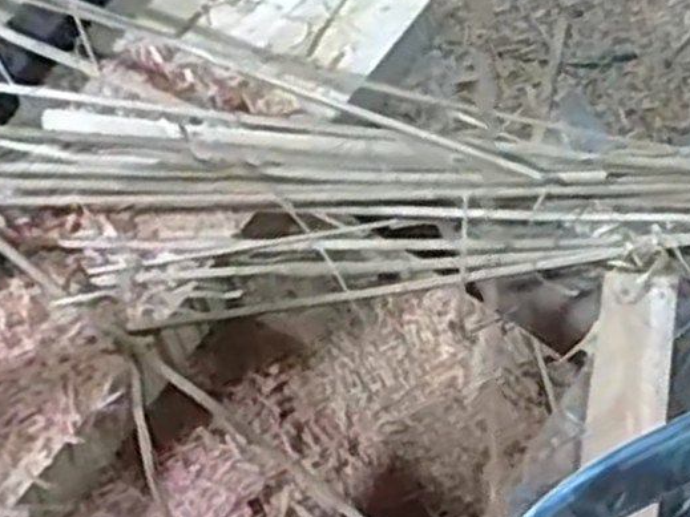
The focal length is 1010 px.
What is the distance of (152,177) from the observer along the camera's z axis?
0.553 m

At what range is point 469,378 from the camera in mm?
1011

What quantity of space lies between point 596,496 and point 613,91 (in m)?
0.955

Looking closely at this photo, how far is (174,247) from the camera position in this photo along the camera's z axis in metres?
0.552

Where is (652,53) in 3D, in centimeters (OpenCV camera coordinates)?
(37.4, -25.2, 118.4)

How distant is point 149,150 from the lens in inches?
22.10

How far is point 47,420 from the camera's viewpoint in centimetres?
52.7

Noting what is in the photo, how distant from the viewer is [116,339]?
53.6 centimetres

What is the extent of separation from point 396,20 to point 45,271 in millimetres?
236

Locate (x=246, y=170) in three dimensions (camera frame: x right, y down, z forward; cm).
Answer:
(-4.6, -4.5, 54.3)

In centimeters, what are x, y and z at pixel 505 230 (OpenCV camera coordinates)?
(8.1, -1.4, 50.3)

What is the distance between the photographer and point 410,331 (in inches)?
41.74

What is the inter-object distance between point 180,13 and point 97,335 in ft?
0.692

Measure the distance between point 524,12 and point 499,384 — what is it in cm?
50.6

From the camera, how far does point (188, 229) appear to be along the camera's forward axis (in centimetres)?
56.4

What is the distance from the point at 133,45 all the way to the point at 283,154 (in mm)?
138

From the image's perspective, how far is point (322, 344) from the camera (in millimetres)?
1038

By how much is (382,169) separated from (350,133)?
0.106ft
